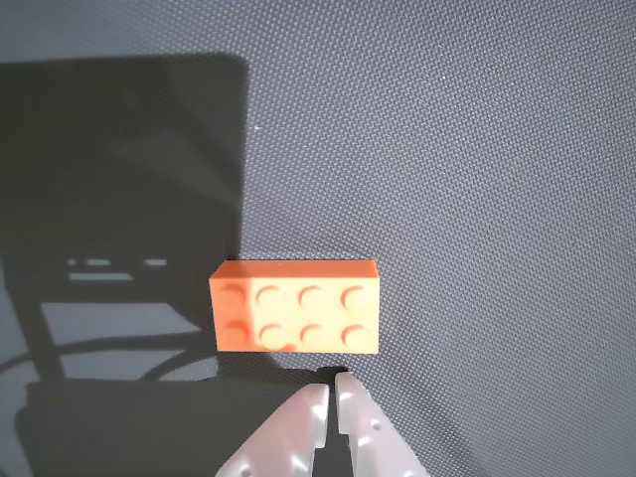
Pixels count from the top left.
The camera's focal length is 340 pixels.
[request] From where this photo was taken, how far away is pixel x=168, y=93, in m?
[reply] around 0.074m
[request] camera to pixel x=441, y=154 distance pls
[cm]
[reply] around 7.3cm
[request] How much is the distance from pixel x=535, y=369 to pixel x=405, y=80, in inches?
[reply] around 2.9in
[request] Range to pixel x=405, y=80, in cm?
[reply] around 7.0cm
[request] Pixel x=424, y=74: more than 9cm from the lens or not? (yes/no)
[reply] no
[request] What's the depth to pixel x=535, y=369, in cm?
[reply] around 8.4cm
